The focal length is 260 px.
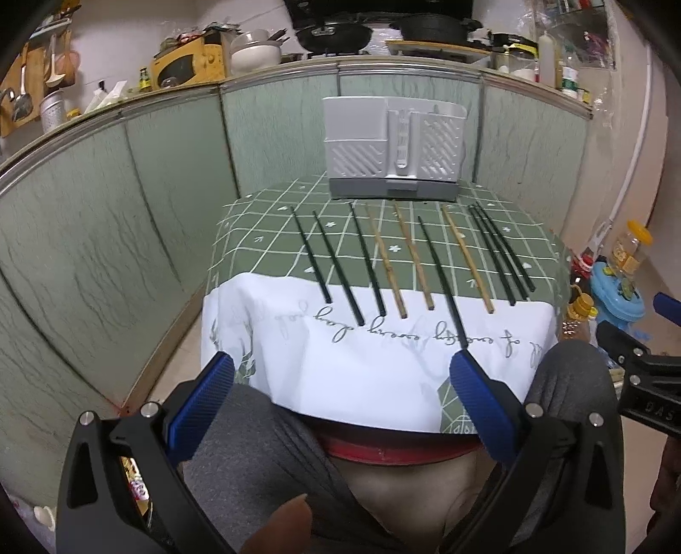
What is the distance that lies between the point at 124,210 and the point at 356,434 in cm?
71.6

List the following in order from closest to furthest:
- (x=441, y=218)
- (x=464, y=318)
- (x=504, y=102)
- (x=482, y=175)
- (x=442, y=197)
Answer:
(x=464, y=318)
(x=441, y=218)
(x=442, y=197)
(x=504, y=102)
(x=482, y=175)

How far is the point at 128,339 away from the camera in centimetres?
53.5

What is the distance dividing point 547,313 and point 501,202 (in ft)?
1.01

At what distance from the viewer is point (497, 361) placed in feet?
0.65

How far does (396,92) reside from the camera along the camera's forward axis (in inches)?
24.91

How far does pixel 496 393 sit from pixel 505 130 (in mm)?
869

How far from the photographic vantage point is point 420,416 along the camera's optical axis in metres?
0.18

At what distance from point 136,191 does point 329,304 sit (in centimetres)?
64.5

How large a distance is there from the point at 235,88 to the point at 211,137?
20.6 centimetres

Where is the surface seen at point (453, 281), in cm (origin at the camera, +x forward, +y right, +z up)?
(28.4, 13.1, 0.2)

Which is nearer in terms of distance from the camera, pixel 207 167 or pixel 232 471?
pixel 232 471

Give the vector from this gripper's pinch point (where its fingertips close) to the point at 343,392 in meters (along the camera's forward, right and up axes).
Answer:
(0.066, 0.003, -0.052)

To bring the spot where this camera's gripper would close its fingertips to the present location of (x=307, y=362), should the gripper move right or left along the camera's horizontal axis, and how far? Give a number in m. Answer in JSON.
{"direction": "left", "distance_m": 0.028}

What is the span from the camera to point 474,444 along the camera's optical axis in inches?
10.49

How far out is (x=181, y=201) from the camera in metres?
0.69

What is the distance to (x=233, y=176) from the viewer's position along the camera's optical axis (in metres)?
0.94

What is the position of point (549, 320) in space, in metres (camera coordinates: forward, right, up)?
(0.233, 0.245, -0.044)

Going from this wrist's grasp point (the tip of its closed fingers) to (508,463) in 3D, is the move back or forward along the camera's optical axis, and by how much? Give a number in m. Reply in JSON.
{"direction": "back", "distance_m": 0.079}

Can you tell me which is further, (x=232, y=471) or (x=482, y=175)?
(x=482, y=175)

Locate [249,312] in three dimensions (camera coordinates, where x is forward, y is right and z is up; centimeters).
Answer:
(28.2, -10.3, -3.3)

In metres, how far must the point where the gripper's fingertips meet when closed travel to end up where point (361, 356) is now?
0.09

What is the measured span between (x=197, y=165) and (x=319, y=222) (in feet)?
2.11

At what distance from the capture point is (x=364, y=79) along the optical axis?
2.049ft

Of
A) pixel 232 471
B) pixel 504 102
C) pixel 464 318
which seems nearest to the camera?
pixel 232 471

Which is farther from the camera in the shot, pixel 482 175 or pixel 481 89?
pixel 482 175

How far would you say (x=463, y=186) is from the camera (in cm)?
51.0
